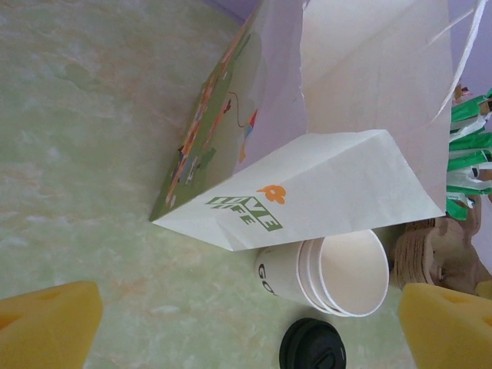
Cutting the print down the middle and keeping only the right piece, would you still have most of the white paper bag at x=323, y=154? yes
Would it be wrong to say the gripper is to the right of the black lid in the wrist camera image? yes
